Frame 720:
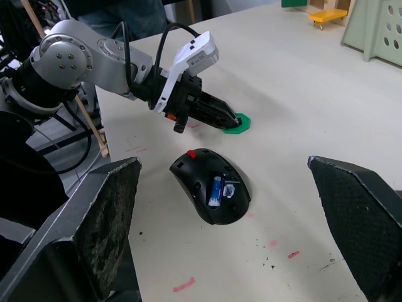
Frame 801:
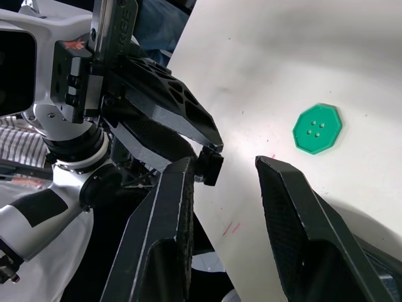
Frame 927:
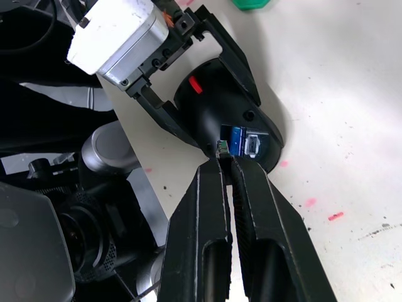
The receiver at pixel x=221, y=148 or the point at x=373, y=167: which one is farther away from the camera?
the point at x=373, y=167
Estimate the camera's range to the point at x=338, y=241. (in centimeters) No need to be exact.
roughly 18 cm
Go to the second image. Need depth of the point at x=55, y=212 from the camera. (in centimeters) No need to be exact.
roughly 29 cm
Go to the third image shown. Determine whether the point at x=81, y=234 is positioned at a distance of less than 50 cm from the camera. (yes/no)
yes
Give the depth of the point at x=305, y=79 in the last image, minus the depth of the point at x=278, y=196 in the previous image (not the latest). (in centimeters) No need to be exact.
12 cm
